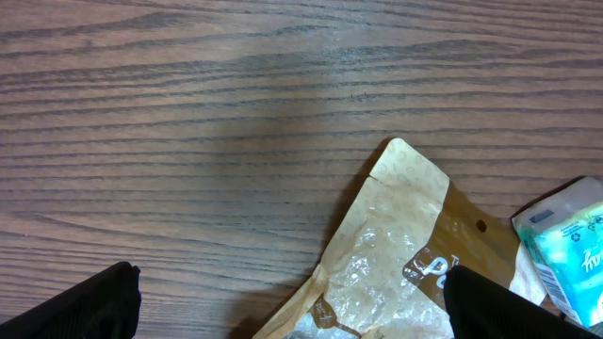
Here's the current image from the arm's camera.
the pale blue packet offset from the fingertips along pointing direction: 6.6 cm
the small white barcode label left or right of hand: right
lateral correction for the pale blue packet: 14.1 cm to the right
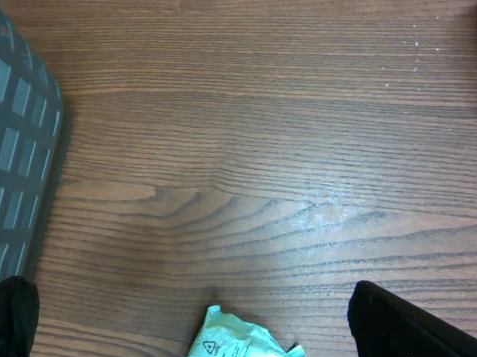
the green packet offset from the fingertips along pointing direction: 8.5 cm
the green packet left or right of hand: right
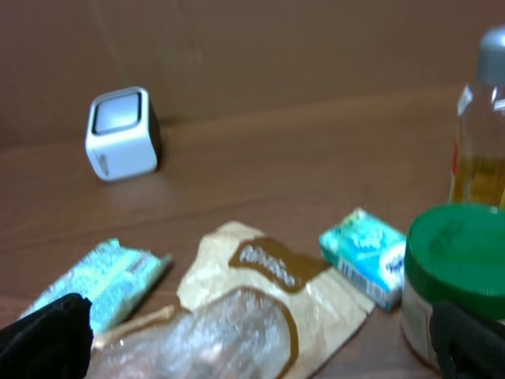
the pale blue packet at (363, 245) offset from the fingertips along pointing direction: 15.3 cm
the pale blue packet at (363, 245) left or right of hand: right
